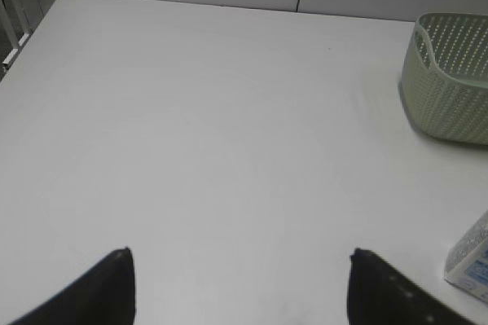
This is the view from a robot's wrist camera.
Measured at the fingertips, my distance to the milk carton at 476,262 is 29 centimetres.
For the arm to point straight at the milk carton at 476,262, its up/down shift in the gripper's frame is 11 centimetres down.
